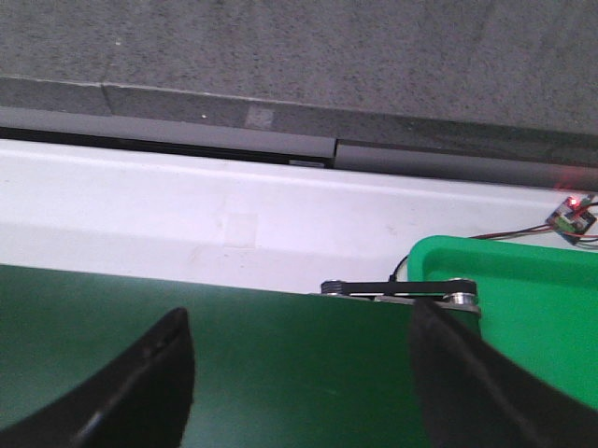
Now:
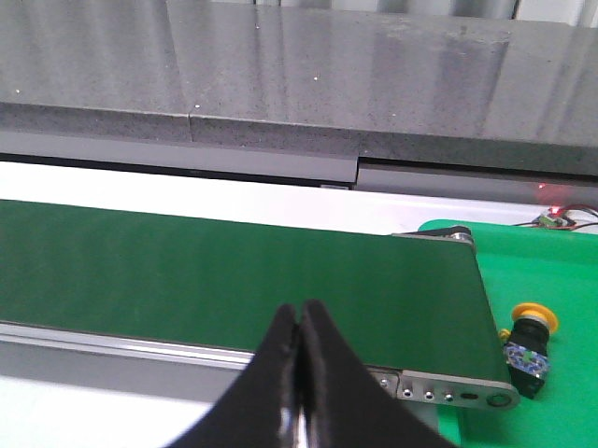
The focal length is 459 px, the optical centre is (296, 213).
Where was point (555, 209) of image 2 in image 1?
[574, 200]
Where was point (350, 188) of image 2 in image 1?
[327, 165]
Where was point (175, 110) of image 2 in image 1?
[81, 74]
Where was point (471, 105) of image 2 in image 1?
[490, 56]
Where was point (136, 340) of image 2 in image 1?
out of view
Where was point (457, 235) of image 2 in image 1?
[459, 296]
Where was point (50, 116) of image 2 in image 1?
out of view
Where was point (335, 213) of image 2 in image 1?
[306, 210]
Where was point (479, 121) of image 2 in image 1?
[497, 93]
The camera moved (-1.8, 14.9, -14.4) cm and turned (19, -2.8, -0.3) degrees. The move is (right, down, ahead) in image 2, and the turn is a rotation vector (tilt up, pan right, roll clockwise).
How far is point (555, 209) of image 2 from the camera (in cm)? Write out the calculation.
Same point in image 1: (574, 200)
Lens distortion: small
Corrected for the turn = (574, 200) rotated by (-19, 2.8, 0.3) degrees = (620, 361)
Disparity in y = 361 - 209 = 152 px
Pixels from centre = 361 - 213 = 148 px
Depth = (focal length * move down - pixels from centre * move ahead) / disparity = (459 * 14.9 - 148 * (-14.4)) / 152 = (6839.1 - (-2131.2)) / 152 = 8970.3 / 152 = 59.0 cm
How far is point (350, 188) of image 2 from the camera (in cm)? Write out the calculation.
Same point in image 1: (327, 165)
Lens distortion: small
Corrected for the turn = (327, 165) rotated by (-19, 2.8, 0.3) degrees = (351, 320)
Disparity in y = 320 - 188 = 132 px
Pixels from centre = 320 - 213 = 107 px
Depth = (focal length * move down - pixels from centre * move ahead) / disparity = (459 * 14.9 - 107 * (-14.4)) / 132 = (6839.1 - (-1540.8)) / 132 = 8379.9 / 132 = 63.5 cm
